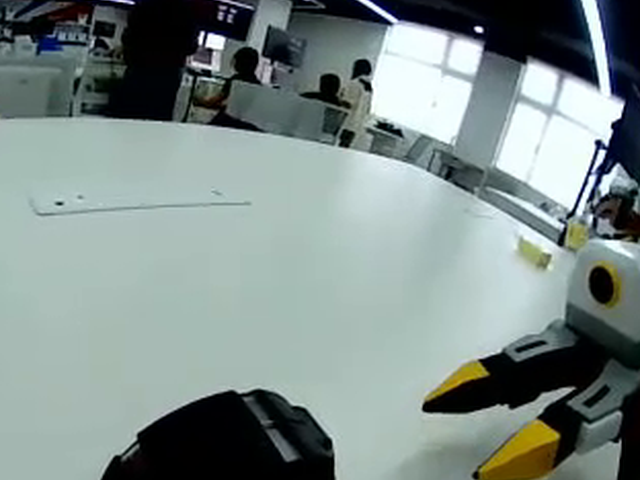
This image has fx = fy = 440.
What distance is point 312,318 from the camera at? The camera is 370mm from point 312,318.
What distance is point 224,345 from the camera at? The camera is 292mm from point 224,345.
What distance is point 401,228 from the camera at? The camera is 778mm from point 401,228.
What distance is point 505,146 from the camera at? The camera is 5490mm from point 505,146.
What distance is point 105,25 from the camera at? The camera is 5358mm from point 105,25.
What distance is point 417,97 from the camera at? The camera is 6082mm from point 417,97.
